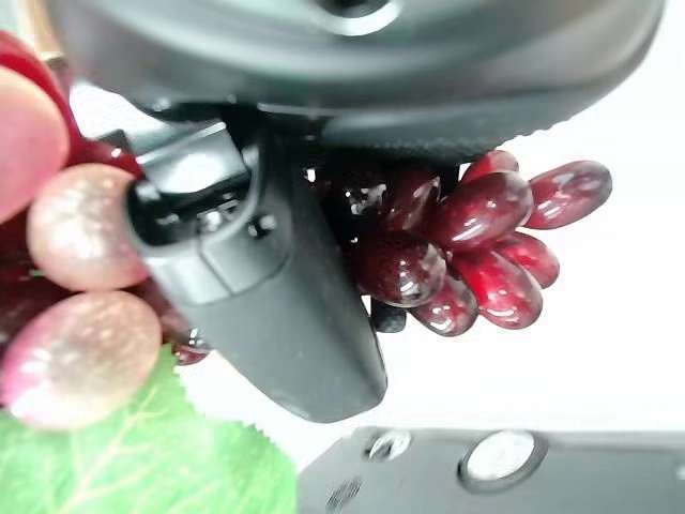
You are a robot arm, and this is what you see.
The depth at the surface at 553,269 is 117 mm.
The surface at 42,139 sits 85 mm from the camera.
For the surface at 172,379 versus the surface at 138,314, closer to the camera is the surface at 138,314.
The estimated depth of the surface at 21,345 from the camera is 80 mm.
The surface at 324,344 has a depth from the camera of 74 mm.
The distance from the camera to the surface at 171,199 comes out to 56 mm.
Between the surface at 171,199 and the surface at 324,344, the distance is 43 mm.
